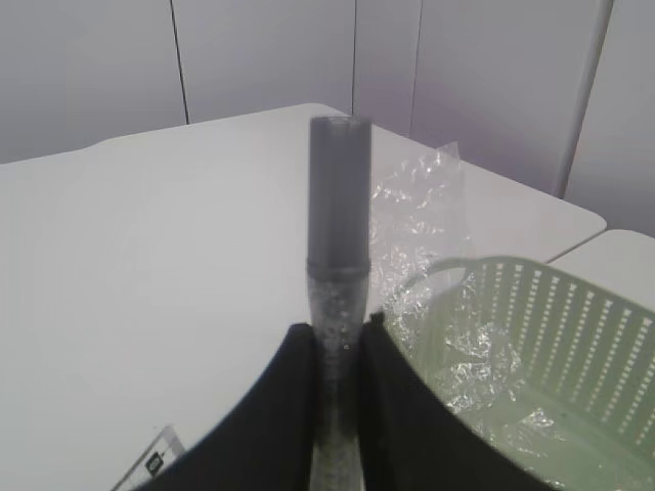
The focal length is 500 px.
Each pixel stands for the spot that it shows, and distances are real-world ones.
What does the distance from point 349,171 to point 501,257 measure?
26.9cm

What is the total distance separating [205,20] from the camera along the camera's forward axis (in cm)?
83.9

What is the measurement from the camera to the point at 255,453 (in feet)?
0.227

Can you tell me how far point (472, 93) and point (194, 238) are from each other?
48.2 cm

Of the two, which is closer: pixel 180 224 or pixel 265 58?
pixel 180 224

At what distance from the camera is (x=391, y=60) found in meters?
0.912

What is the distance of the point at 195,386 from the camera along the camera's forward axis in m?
0.357

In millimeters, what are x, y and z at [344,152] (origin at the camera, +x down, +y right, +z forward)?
(-14, 3, 96)

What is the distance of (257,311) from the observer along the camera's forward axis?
429 mm

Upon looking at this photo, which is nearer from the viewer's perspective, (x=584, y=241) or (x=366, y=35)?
(x=584, y=241)

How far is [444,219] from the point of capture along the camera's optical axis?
302 millimetres

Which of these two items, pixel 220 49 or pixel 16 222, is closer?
pixel 16 222

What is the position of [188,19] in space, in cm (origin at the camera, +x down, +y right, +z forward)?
(-34.0, -22.6, 82.6)

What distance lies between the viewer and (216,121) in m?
0.883

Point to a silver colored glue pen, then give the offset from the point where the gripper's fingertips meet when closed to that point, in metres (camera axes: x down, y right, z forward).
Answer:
(338,257), offset (-0.030, -0.001, -0.020)

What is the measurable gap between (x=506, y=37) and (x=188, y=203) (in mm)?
476

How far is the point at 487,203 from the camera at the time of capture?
61.4 cm

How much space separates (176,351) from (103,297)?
106 millimetres
